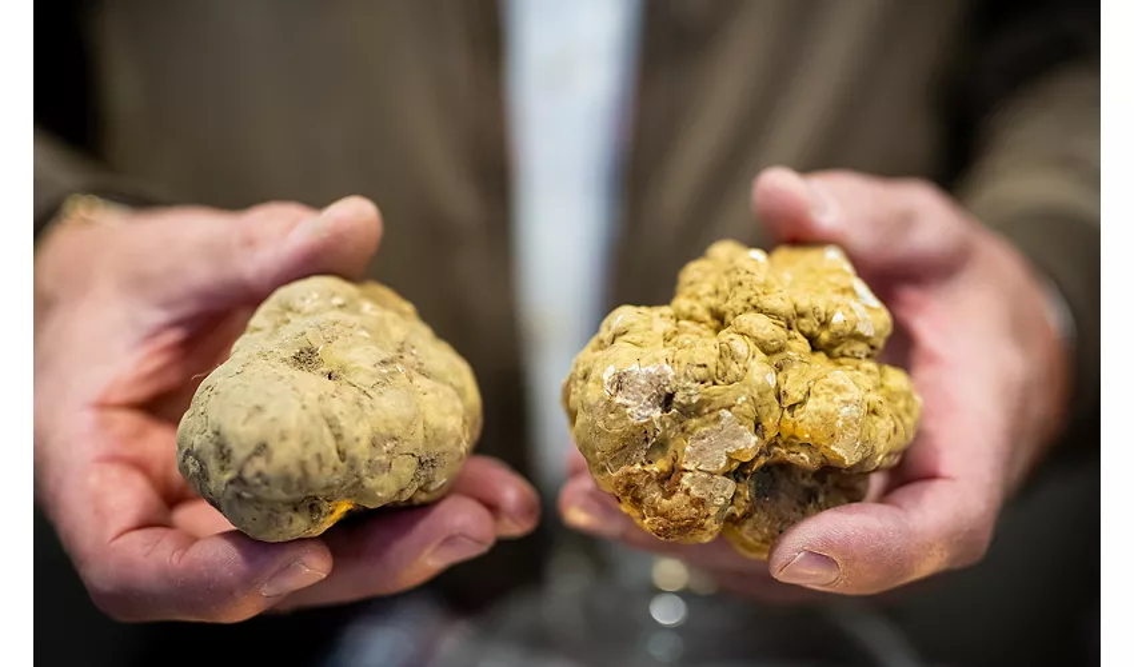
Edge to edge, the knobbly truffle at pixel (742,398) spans ninety-nine millimetres.
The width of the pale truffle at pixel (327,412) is eighty-seven millimetres.
